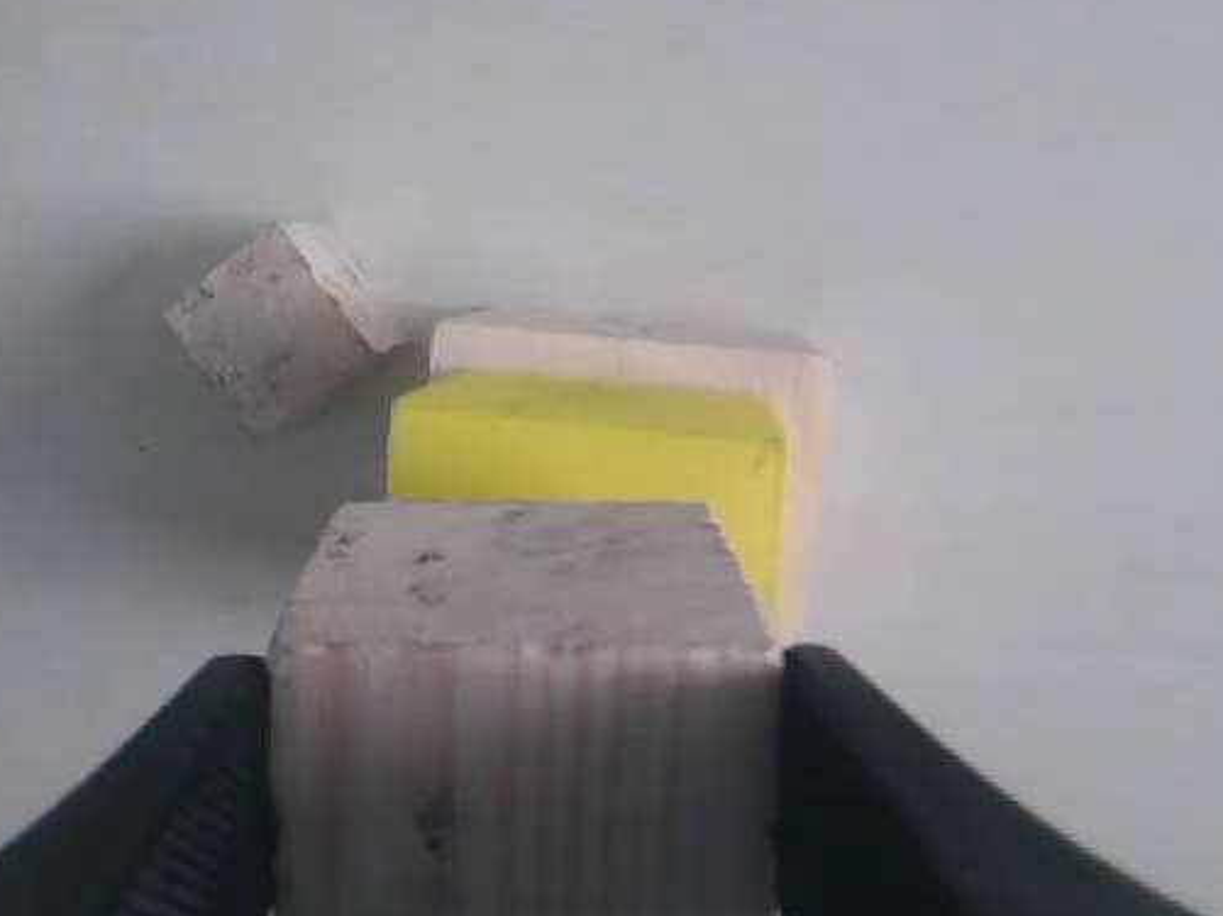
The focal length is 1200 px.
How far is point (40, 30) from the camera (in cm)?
34.0
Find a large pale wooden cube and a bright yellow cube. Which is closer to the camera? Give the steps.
Large pale wooden cube: pixel (523, 692), depth ~ 10.3 cm
Bright yellow cube: pixel (474, 436), depth ~ 18.3 cm
Depths: 10.3 < 18.3
Closer to the camera: large pale wooden cube
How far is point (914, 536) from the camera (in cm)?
30.9
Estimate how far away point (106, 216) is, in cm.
34.3
